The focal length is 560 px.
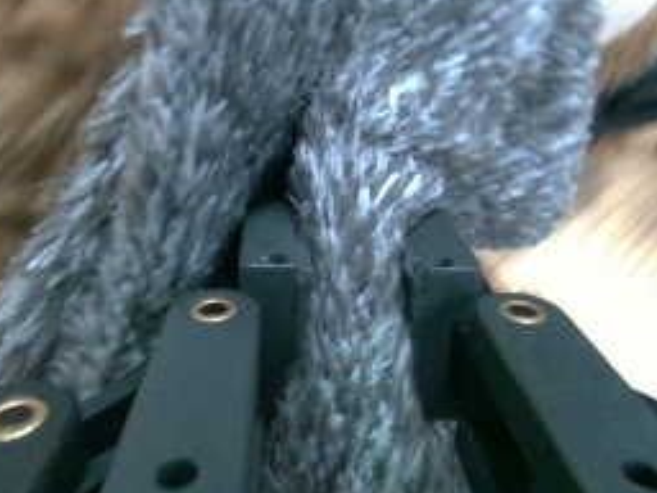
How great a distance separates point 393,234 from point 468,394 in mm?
26

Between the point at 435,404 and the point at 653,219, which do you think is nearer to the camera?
the point at 435,404

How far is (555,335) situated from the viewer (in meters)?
0.07

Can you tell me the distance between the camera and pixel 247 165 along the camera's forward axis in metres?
0.09

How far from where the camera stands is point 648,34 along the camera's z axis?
0.17 metres

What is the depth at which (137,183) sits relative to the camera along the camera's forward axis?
8.2cm

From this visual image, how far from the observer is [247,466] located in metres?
0.05

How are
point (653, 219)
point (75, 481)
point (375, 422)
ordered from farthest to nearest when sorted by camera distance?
point (653, 219)
point (375, 422)
point (75, 481)

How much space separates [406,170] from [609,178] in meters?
0.18

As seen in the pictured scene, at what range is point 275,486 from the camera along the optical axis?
0.274 ft

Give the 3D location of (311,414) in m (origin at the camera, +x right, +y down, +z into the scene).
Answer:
(-0.003, 0.024, 0.081)

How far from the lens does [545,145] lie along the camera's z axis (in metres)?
0.11

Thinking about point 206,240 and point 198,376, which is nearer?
point 198,376

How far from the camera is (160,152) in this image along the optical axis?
83 mm

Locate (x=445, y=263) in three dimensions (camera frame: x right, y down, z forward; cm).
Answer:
(1.7, 0.2, 8.4)

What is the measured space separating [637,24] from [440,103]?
10.0 centimetres

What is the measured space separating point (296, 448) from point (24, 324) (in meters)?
0.05

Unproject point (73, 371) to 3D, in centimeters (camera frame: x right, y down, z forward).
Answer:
(-4.2, 2.0, 8.9)

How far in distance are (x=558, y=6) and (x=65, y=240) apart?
0.09 meters

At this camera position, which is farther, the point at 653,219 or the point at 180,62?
the point at 653,219

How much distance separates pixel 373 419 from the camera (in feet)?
0.26

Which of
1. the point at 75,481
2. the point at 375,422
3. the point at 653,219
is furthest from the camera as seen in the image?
the point at 653,219

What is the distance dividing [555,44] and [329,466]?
0.267 feet
